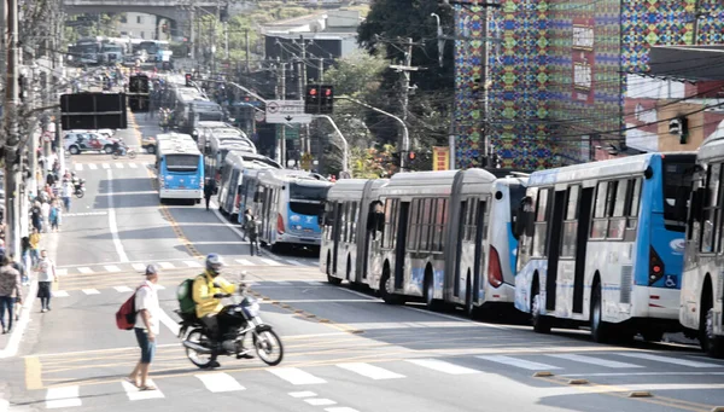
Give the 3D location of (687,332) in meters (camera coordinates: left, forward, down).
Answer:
(-4.75, 22.64, 1.85)

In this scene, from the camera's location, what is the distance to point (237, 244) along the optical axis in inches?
2466

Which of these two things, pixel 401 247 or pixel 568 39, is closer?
pixel 401 247

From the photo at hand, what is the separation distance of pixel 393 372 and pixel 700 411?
17.8 feet

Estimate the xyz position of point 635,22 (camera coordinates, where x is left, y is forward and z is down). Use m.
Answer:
(-9.97, 56.59, -6.69)

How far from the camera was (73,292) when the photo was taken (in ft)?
141

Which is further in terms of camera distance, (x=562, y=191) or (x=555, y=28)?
(x=555, y=28)

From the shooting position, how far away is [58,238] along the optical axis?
65.9 m

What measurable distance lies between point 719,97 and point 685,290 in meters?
24.8

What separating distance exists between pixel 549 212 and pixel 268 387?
10491mm

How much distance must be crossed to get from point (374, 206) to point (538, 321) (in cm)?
1167

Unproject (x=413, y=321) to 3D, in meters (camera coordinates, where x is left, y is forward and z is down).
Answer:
(-0.98, 29.58, 2.21)

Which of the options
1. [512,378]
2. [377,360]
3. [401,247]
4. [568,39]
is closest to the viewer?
[512,378]

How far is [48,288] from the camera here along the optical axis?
120 ft

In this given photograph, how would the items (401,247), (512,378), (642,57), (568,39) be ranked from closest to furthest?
(512,378) → (401,247) → (642,57) → (568,39)

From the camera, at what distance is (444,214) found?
3281 centimetres

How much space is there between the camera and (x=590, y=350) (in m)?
21.5

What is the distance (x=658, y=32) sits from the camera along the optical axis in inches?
2189

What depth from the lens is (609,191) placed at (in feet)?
76.8

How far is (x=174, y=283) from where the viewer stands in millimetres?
44031

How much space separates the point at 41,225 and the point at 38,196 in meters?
3.99

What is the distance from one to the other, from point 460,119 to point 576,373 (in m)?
51.6
